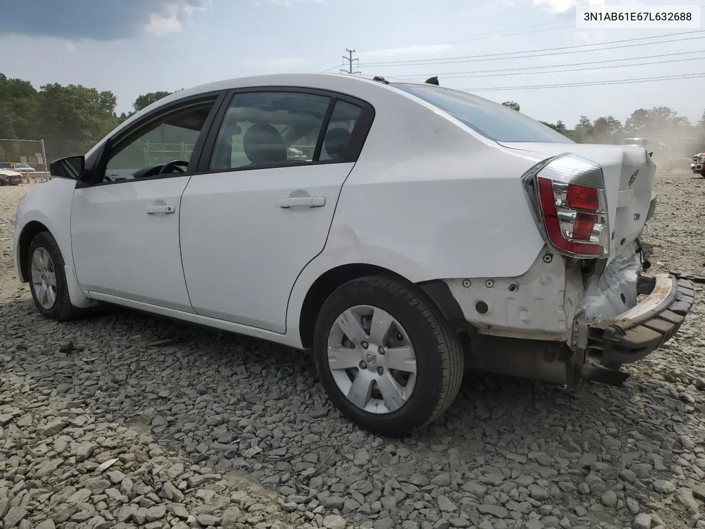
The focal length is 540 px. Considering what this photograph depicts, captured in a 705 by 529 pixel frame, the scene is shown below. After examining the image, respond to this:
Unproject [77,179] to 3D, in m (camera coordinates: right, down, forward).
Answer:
(-1.99, -0.62, 3.91)

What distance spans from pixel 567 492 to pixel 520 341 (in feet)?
2.07

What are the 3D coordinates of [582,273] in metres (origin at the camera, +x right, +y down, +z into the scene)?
(0.93, 0.03, 2.19)

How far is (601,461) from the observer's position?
7.91 ft

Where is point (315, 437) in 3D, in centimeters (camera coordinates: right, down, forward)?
(-18, 85, 263)

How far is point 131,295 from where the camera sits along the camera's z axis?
12.1 feet

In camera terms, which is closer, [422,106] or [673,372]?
[422,106]

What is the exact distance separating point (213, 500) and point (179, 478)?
23cm

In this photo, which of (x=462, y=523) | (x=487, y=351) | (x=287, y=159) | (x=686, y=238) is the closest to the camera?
(x=462, y=523)

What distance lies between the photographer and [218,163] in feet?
10.4

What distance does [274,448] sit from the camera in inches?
101

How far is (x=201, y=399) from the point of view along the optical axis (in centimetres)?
304

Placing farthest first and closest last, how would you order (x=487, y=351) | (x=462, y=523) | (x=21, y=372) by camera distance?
(x=21, y=372), (x=487, y=351), (x=462, y=523)

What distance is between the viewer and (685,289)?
2.85 m

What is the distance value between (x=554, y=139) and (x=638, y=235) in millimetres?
671

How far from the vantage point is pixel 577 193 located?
2.05 meters

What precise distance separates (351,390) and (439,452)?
500 mm

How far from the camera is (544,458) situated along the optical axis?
2.43 m

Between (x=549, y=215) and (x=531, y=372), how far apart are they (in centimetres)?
73

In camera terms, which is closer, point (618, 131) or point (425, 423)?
point (425, 423)

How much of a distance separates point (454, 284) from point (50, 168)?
10.5 ft

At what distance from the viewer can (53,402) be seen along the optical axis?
3.02 meters

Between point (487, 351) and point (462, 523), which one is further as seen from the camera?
point (487, 351)
